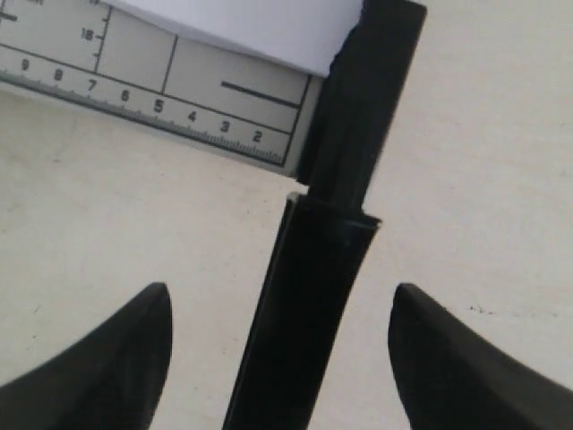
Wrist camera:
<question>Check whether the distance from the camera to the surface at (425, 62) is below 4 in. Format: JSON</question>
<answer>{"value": false}</answer>
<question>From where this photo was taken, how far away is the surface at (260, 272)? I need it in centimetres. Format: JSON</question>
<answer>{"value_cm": 17}</answer>
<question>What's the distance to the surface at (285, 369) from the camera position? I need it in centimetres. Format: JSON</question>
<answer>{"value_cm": 10}</answer>
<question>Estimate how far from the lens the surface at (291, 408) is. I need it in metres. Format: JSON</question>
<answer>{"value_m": 0.10}</answer>
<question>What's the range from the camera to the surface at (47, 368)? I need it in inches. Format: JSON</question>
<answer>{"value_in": 3}</answer>
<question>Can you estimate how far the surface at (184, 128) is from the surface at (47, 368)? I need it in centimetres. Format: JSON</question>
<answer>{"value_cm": 7}</answer>
